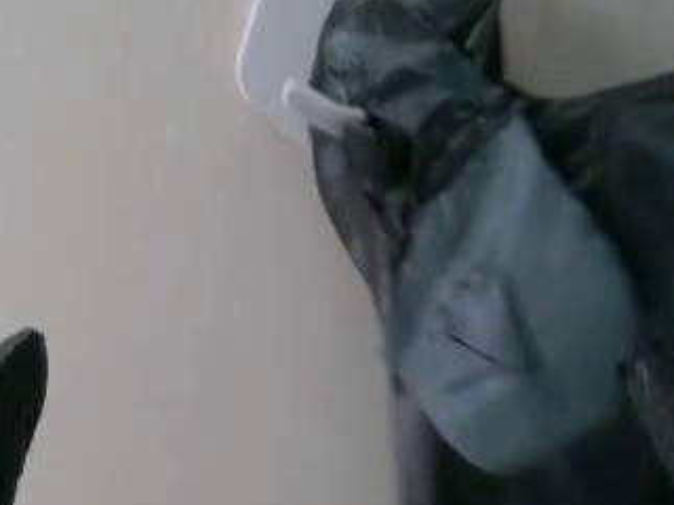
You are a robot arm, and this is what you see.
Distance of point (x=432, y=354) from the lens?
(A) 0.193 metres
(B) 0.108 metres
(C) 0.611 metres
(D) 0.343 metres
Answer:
A
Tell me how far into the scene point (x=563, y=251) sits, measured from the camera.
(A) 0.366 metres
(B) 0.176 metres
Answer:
B
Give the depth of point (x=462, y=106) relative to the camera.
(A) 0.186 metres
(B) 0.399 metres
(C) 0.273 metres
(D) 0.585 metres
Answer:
A
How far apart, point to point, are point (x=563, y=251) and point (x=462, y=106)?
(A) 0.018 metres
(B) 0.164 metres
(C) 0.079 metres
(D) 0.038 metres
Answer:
D
